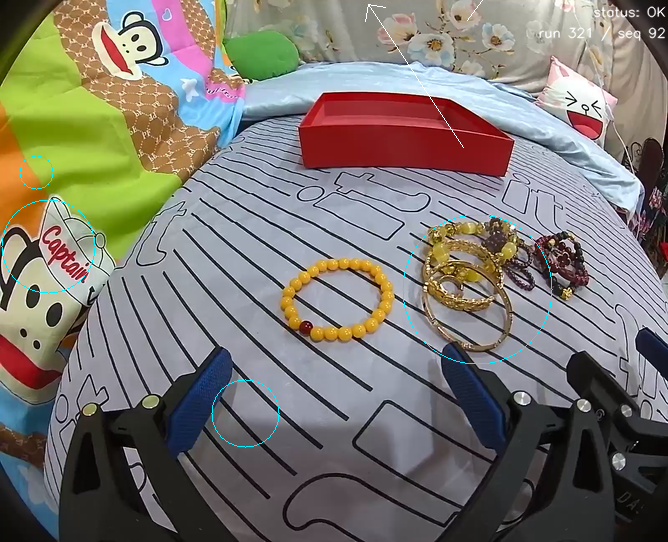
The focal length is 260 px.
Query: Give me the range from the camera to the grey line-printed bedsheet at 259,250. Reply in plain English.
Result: The range from the camera to the grey line-printed bedsheet at 259,250 is 7.3 in.
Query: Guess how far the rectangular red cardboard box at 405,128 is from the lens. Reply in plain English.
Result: The distance from the camera to the rectangular red cardboard box at 405,128 is 8.7 in.
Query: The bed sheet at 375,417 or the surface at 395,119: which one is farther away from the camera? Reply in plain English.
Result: Depth comparison of the bed sheet at 375,417 and the surface at 395,119: the farther is the surface at 395,119.
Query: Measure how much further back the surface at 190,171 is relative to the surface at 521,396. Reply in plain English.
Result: From the camera, the surface at 190,171 is more distant than the surface at 521,396 by 9.8 in.
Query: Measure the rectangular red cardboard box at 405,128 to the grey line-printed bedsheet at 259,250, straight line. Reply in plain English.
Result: Taking depth into account, the rectangular red cardboard box at 405,128 and the grey line-printed bedsheet at 259,250 are 7.2 in apart.
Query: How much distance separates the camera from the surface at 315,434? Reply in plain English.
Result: The distance from the camera to the surface at 315,434 is 4.0 in.
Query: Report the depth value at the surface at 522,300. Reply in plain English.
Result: The surface at 522,300 lies at roughly 5.6 in from the camera.
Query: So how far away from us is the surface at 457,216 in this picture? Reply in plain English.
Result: From the look of it, the surface at 457,216 is 7.9 in from the camera.
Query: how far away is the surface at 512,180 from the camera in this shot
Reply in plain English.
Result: Looking through the camera, the surface at 512,180 is about 9.7 in away.
